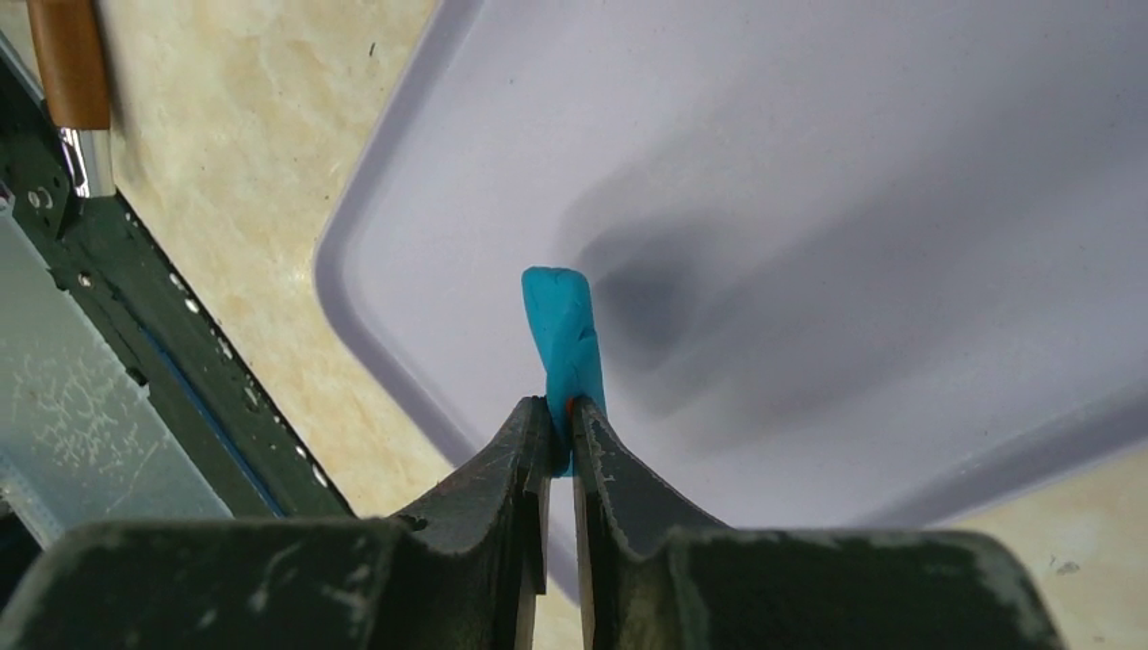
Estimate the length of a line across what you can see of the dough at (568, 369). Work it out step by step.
Actual span ≈ 1.4 cm
Edges: (545, 373), (599, 364)
Apparent span = √((599 − 545)² + (373 − 364)²) = 55 px
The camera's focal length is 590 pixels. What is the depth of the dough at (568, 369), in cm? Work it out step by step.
Depth = focal length × actual span ÷ apparent span = 590 × 1.4 ÷ 55 = 15.0 cm
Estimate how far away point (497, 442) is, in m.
0.11
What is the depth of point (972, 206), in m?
0.15
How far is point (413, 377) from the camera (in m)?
0.27
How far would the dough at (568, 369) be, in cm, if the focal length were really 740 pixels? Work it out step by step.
Depth = focal length × actual span ÷ apparent span = 740 × 1.4 ÷ 55 = 18.8 cm
